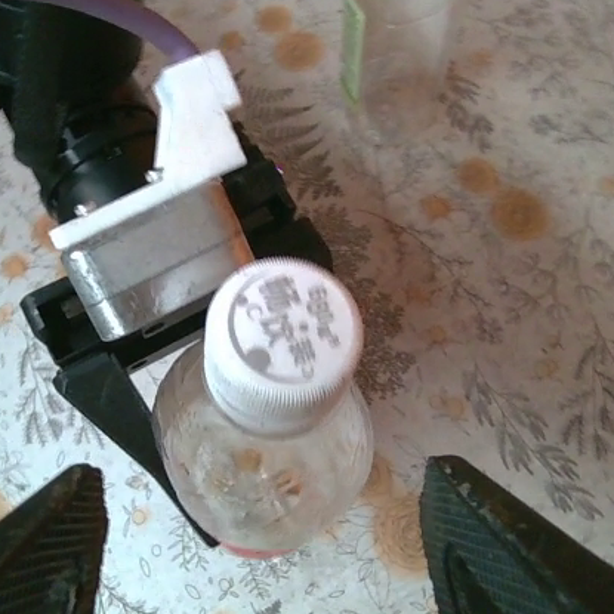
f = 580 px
Depth estimate for the white cap, please. Give it in cm. Format: JSON
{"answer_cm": 10.5}
What's the depth of the floral cloth in this frame in cm? Format: JSON
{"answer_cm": 38.2}
How far should the jaws open to grab the white cap in cm? Format: JSON
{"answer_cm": 2.9}
